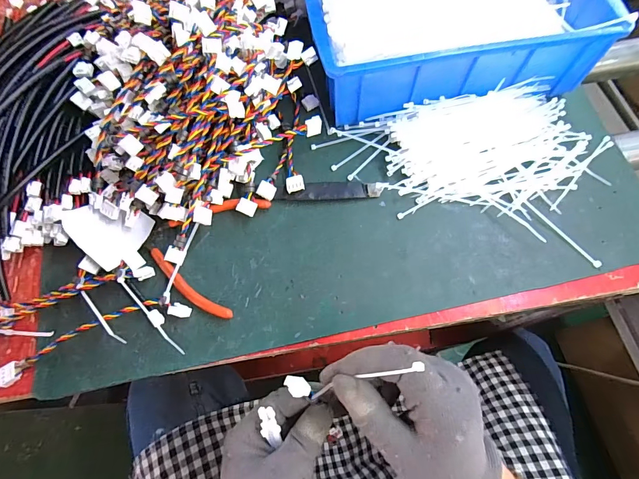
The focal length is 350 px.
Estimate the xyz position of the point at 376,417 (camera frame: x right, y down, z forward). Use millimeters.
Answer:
(38, 118, 232)

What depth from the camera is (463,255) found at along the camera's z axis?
0.338m

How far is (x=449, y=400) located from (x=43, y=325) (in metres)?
0.351

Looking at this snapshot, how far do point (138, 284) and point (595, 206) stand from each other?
1.495 feet

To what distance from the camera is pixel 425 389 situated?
22.0 cm

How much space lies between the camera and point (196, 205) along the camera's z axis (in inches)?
12.87

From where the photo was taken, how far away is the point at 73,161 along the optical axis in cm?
35.7

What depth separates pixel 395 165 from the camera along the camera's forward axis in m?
0.366

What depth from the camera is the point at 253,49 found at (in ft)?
1.084

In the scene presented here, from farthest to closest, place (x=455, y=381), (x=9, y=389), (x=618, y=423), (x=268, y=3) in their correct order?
(x=618, y=423)
(x=268, y=3)
(x=9, y=389)
(x=455, y=381)

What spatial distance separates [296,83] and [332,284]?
0.673ft

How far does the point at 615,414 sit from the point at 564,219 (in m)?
0.892

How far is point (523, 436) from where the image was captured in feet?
1.487

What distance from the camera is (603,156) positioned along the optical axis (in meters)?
0.371

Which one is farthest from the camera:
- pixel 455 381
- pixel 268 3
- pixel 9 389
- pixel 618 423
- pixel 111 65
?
pixel 618 423

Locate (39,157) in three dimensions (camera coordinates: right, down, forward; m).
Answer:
(-0.282, -0.083, 0.352)

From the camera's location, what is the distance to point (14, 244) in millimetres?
326

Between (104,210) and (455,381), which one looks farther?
(104,210)

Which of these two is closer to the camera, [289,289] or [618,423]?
[289,289]

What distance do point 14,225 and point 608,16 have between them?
610 millimetres

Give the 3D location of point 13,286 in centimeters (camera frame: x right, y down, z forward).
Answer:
(-29.8, 4.6, 34.1)

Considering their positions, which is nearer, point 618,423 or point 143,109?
point 143,109

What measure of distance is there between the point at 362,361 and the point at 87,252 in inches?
10.60
